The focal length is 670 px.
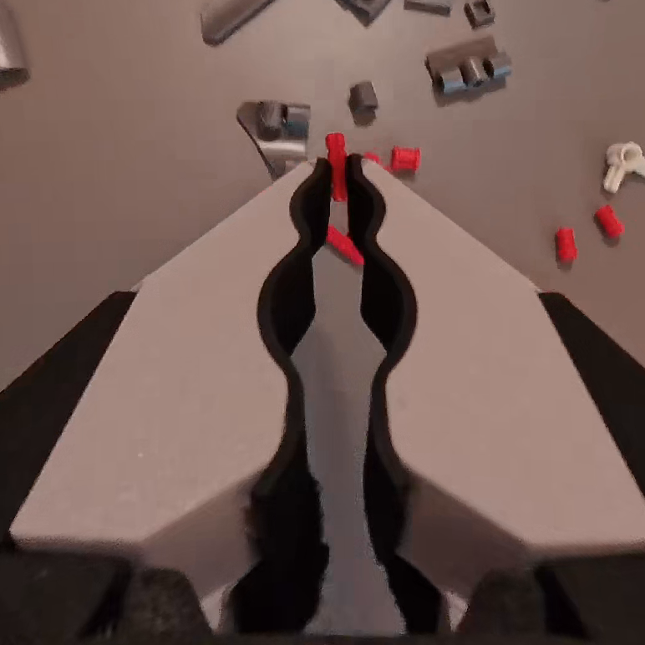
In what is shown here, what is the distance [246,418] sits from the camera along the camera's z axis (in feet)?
0.26

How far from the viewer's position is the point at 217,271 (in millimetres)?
98

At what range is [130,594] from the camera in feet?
0.21

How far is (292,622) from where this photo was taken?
7.71 inches

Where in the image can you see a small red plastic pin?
(336,163)

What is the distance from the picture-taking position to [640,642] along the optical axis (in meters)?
0.06

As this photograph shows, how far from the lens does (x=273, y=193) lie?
115 mm
